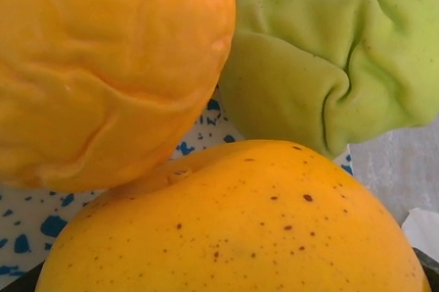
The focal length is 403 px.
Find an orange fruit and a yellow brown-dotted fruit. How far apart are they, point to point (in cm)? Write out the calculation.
Orange fruit: pixel (57, 30), depth ≈ 4.8 cm
Yellow brown-dotted fruit: pixel (242, 265), depth ≈ 6.1 cm
Offset in the image plane ≈ 4.0 cm
Depth offset = 6.1 - 4.8 = 1.3 cm
Total distance = √(offset in the image plane² + depth offset²) = √(4.0² + 1.3²) = 4.2 cm
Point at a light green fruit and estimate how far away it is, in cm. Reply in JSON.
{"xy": [334, 40], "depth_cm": 9.7}
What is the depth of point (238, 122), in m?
0.123
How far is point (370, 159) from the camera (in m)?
0.203
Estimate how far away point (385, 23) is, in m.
0.094
